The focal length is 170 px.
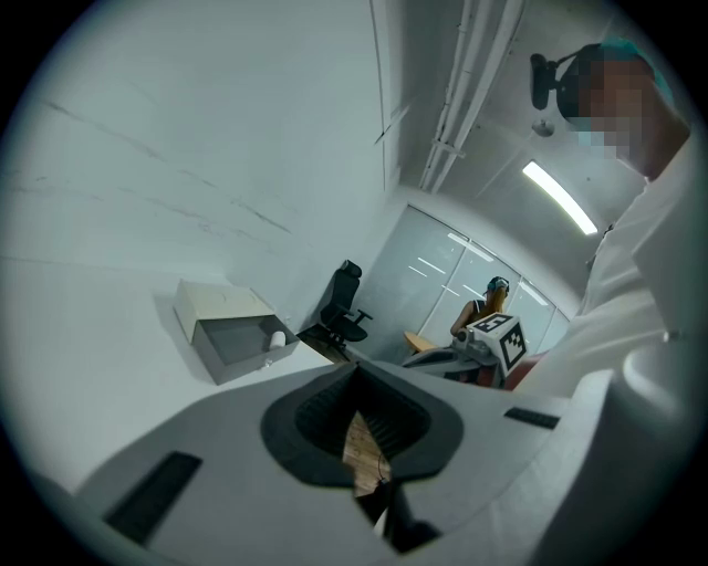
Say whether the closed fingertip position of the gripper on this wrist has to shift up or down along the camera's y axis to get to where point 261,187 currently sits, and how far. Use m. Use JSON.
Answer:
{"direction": "up", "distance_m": 0.391}

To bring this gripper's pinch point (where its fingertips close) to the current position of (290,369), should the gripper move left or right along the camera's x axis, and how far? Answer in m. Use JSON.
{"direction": "left", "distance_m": 0.154}

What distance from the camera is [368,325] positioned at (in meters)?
2.18

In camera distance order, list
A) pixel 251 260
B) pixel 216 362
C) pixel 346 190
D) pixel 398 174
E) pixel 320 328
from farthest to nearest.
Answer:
pixel 320 328 > pixel 398 174 > pixel 346 190 > pixel 251 260 > pixel 216 362

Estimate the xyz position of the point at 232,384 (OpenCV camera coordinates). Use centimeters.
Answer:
(-20.3, 16.8, 21.3)

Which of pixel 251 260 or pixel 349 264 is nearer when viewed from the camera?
pixel 251 260

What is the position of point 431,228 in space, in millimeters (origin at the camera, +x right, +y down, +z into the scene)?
(1004, -722, 2009)

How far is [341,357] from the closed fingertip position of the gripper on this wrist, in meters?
2.00

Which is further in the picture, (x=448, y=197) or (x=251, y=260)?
(x=448, y=197)

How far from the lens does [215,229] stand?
0.41m

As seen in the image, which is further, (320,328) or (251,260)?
(320,328)

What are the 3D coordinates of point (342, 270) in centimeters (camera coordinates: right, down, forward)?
(-15.0, -14.7, 189.1)

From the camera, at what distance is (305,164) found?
23.85 inches

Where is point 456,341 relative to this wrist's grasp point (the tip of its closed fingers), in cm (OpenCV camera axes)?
(14.9, 3.7, 11.9)

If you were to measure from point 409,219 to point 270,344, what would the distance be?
2.16 metres

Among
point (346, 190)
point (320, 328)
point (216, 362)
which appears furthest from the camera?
point (320, 328)

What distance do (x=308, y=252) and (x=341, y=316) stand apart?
954 mm

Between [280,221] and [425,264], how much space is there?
6.028 feet

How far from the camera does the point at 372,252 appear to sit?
214.8cm

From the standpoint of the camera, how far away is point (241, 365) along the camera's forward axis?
0.24m

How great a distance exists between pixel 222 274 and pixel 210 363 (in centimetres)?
45.5

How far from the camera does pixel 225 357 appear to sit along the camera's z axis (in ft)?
0.82

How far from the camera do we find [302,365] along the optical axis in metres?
0.37

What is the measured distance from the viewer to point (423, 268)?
204.6 centimetres

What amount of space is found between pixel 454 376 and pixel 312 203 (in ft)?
2.98

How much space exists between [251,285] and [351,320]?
5.202 feet

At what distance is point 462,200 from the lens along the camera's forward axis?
1906 millimetres
